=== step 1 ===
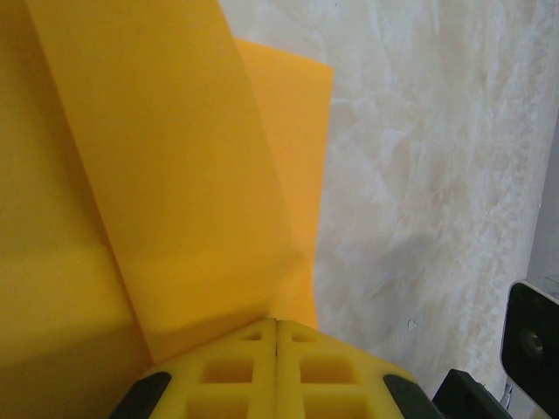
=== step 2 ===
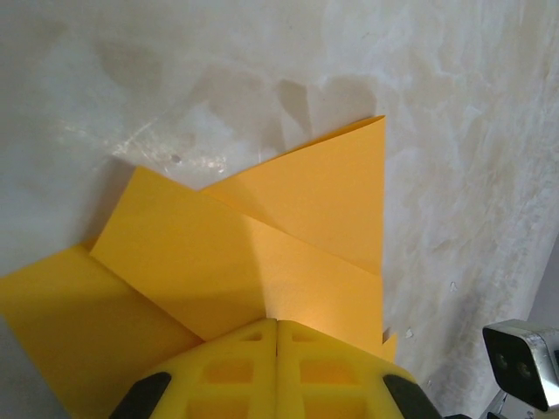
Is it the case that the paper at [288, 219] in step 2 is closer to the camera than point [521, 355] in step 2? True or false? true
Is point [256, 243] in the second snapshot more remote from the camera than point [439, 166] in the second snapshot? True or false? false
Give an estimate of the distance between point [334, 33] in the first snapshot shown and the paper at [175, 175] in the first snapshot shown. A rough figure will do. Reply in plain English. Roughly 66 mm.
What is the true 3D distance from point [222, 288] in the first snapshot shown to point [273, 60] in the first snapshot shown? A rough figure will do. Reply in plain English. Roughly 54 mm.
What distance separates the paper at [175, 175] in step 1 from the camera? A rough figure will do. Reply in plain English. It's 64 mm away.
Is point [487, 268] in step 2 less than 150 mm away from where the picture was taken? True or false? false
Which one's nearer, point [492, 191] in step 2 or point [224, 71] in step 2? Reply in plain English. Pretty sure it's point [224, 71] in step 2.
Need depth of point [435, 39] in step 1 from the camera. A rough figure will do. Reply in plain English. It's roughly 148 mm from the lens.
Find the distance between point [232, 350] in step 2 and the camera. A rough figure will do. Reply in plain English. That's 73 mm.
